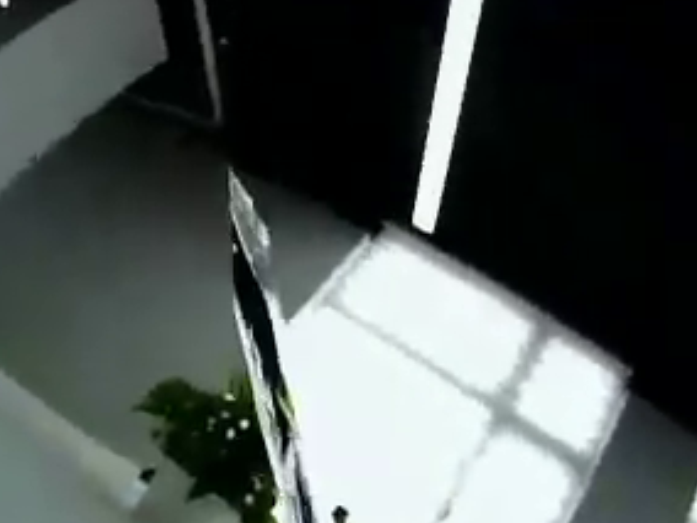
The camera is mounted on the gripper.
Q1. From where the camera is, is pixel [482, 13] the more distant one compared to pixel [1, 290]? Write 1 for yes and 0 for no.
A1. 0

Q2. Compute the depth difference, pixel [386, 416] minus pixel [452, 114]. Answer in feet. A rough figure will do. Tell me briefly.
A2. Around 1 foot, I think.

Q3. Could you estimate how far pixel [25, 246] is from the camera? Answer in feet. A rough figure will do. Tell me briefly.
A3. 9 feet or so.

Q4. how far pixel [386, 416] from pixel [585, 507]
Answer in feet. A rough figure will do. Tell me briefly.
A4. Just about 4 feet.

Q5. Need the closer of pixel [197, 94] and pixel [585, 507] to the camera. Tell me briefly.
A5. Pixel [585, 507] is nearer.

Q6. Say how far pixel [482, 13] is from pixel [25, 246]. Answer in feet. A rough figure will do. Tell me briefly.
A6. They're about 9 feet apart.

